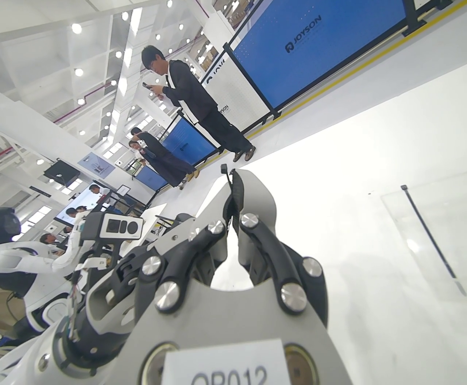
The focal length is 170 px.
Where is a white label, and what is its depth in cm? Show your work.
Location: (258, 362)
Edge pixels: (165, 362), (285, 362)
Size in pixels = 285 − 165 = 120 px
Physical size ≈ 3.3 cm
Distance = focal length × physical size ÷ size in pixels = 170 × 3.3 ÷ 120 = 4.7 cm
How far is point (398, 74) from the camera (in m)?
1.25
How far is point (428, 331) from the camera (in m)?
0.14
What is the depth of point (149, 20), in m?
3.69
